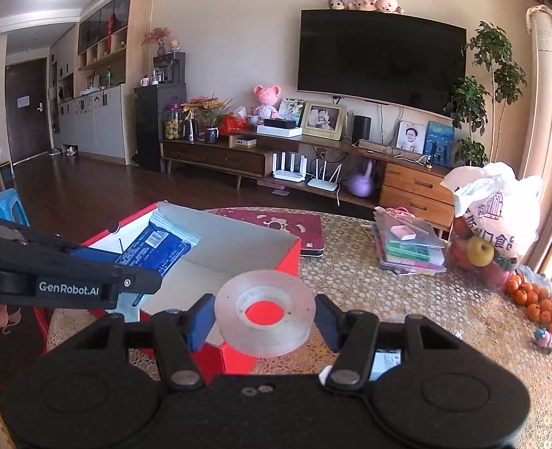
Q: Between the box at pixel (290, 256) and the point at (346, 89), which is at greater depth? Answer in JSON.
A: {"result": "point at (346, 89)"}
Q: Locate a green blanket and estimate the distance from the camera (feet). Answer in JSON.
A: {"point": null, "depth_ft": null}
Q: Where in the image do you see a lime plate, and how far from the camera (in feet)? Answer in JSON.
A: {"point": null, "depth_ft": null}
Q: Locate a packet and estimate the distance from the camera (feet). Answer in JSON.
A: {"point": [155, 248], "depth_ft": 0.7}
